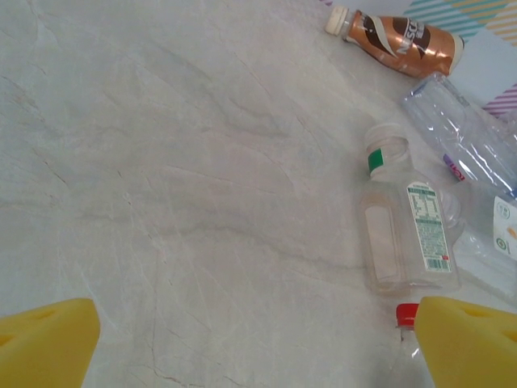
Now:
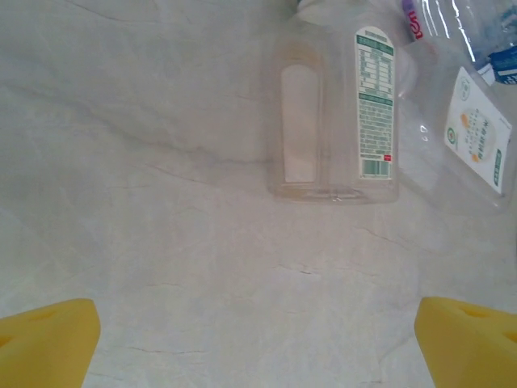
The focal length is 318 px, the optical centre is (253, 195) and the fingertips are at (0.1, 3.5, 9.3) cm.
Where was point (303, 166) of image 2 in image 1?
[387, 267]
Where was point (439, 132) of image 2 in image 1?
[489, 241]
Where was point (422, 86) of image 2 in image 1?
[466, 212]
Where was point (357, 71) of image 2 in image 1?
[412, 207]
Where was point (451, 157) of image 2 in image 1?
[504, 258]
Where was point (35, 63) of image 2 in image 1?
[239, 217]
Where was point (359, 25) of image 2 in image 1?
[409, 181]
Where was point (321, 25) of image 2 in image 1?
[386, 182]
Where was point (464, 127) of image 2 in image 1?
[513, 237]
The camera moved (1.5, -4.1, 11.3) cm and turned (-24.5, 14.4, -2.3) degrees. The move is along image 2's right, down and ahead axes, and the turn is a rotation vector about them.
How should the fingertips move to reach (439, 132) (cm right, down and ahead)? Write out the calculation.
Same point in image 1: (489, 241)
Lens distortion: small
Without the rotation = (489, 241) rotated by (24.5, -14.4, 2.3) degrees = (387, 112)
Parallax in x = 387 − 439 = -52 px
Pixels from centre = 387 − 253 = 134 px
Depth = (focal length × move right − pixels from centre × move ahead) / parallax = (318 × 1.5 − 134 × 11.3) / (-52) = (477 − 1514.2) / (-52) = -1037.2 / (-52) = 19.9 cm
Right of the camera = (x − centre x) × depth / focal length = (439 − 253) × 19.9 / 318 = 11.6 cm
Down from the camera = (y − centre y) × depth / focal length = (132 − 195) × 19.9 / 318 = -3.9 cm
Offset = (right, down, depth) − fingertips = (11.6, -3.9, 19.9) − (0.1, 3.5, 9.3) = (11.5, -7.4, 10.6) cm
Between the fingers? no
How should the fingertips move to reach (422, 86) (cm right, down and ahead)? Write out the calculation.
Same point in image 1: (466, 212)
Lens distortion: small
Without the rotation = (466, 212) rotated by (24.5, -14.4, 2.3) degrees = (375, 83)
Parallax in x = 375 − 422 = -47 px
Pixels from centre = 375 − 253 = 122 px
Depth = (focal length × move right − pixels from centre × move ahead) / parallax = (318 × 1.5 − 122 × 11.3) / (-47) = (477 − 1378.6) / (-47) = -901.6 / (-47) = 19.2 cm
Right of the camera = (x − centre x) × depth / focal length = (422 − 253) × 19.2 / 318 = 10.2 cm
Down from the camera = (y − centre y) × depth / focal length = (86 − 195) × 19.2 / 318 = -6.6 cm
Offset = (right, down, depth) − fingertips = (10.2, -6.6, 19.2) − (0.1, 3.5, 9.3) = (10.1, -10.1, 9.9) cm
Between the fingers? no
